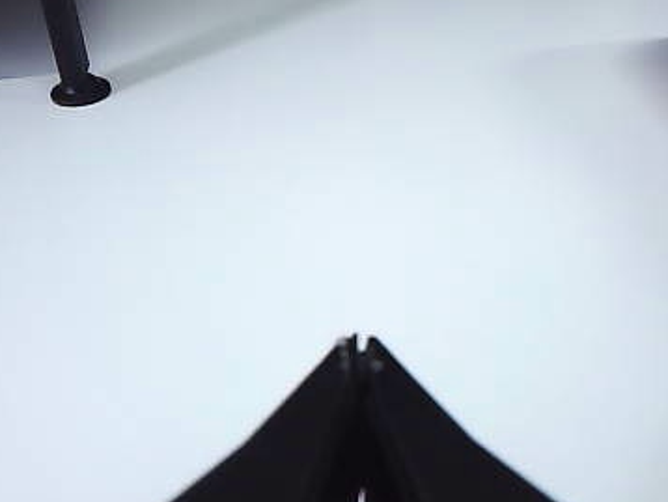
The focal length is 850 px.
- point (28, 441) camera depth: 25.7 cm
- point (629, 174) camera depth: 34.9 cm
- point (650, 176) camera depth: 34.7 cm
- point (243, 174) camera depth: 36.2 cm
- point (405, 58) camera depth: 44.3 cm
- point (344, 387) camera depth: 11.2 cm
